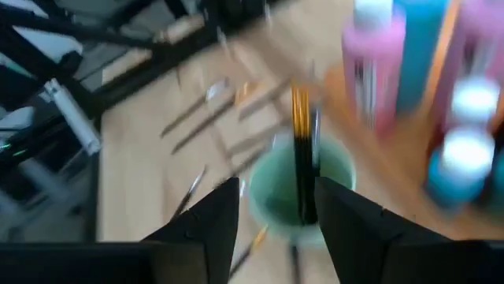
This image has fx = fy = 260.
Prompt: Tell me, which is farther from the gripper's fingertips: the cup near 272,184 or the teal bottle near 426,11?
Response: the teal bottle

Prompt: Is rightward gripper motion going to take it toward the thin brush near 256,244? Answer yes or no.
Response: no

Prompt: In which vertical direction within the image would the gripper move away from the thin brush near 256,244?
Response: up

